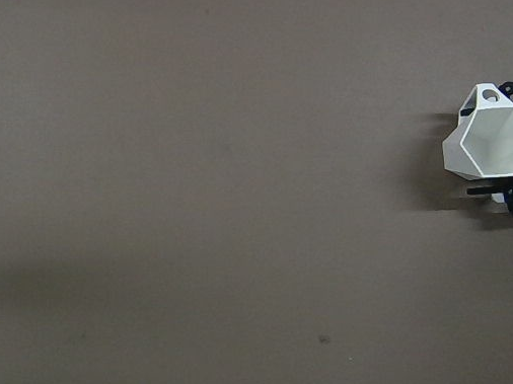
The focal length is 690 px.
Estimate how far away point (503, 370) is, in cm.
83.8
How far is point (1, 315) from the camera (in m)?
0.840
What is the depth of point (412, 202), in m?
0.850
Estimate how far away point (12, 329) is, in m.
0.838
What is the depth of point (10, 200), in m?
0.847
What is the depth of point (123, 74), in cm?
86.4
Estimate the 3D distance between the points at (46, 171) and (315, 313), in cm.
37.4
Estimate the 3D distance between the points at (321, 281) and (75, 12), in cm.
45.5
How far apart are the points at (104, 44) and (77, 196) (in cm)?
19.5
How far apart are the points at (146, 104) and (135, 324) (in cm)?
27.1
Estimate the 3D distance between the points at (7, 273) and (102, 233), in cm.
12.6
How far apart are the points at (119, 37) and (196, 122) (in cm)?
14.5
